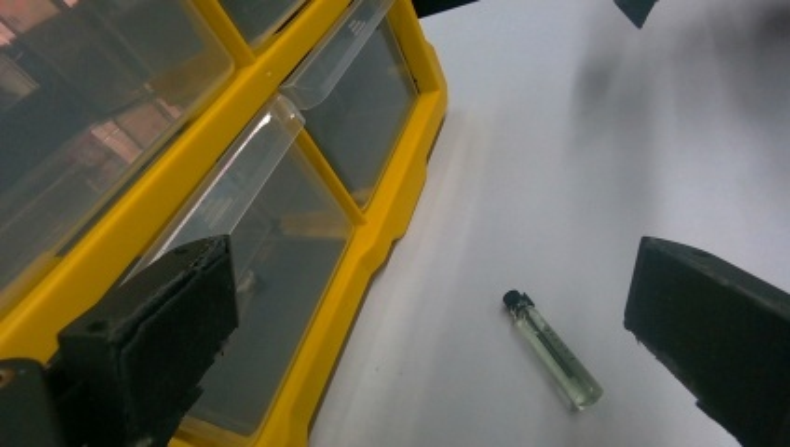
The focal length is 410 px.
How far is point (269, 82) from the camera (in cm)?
15.8
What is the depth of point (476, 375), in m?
0.166
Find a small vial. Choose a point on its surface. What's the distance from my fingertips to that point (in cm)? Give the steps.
Where the fingertips would meet: at (429, 250), depth ≈ 11.4 cm
Small vial: at (582, 390), depth ≈ 14.2 cm
Forward = object depth − fingertip depth = 14.2 − 11.4 = 2.8 cm
Right of the fingertips ≈ 5.6 cm
Down from the fingertips ≈ 5.1 cm
Distance = √(forward² + right² + down²) = √(2.8² + 5.6² + 5.1²) = 8.1 cm
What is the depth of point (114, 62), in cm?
11.8
